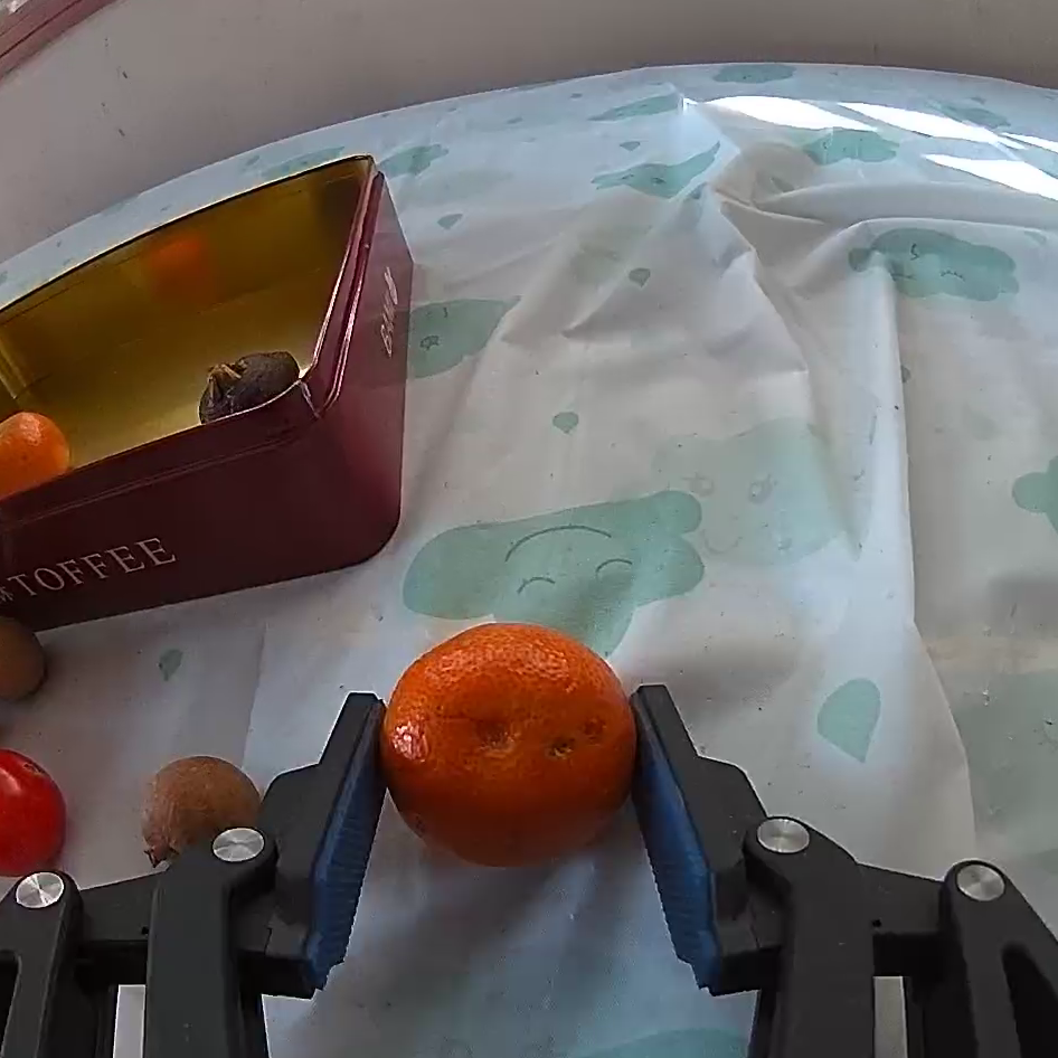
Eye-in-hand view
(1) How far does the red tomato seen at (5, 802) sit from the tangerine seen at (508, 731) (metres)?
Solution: 0.121 meters.
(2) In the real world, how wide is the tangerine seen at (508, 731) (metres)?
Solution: 0.039 meters.
